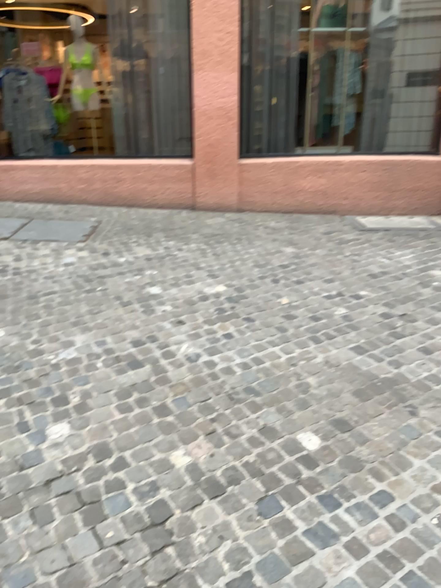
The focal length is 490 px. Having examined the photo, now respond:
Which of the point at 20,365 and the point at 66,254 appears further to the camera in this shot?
the point at 66,254

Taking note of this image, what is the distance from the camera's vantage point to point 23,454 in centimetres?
204

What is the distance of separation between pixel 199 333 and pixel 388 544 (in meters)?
1.58

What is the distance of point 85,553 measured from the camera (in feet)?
5.40

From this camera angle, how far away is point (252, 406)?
2371 mm

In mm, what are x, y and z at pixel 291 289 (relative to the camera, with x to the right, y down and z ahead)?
(521, 13, 3562)

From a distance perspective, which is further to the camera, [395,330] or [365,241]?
[365,241]

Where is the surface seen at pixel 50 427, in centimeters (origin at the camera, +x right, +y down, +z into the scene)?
(-75, 62, 219)

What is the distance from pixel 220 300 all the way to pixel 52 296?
1.15 m

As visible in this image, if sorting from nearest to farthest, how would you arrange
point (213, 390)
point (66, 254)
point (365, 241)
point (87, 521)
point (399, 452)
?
1. point (87, 521)
2. point (399, 452)
3. point (213, 390)
4. point (66, 254)
5. point (365, 241)

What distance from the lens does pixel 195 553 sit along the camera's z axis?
165 centimetres

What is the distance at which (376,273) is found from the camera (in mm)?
3859

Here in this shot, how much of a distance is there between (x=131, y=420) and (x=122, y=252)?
7.10 feet

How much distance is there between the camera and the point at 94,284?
140 inches

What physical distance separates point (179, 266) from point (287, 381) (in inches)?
64.5

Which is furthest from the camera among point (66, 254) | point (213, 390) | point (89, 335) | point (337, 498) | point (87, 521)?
point (66, 254)

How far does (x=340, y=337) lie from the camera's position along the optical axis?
2.97 meters

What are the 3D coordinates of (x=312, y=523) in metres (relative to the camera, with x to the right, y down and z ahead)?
(0.33, 0.85, 1.77)

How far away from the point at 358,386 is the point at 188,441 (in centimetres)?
95

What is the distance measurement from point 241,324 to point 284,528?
1486mm

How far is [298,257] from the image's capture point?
415cm

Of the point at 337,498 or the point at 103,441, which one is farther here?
the point at 103,441

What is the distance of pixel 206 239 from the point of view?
4.56 m
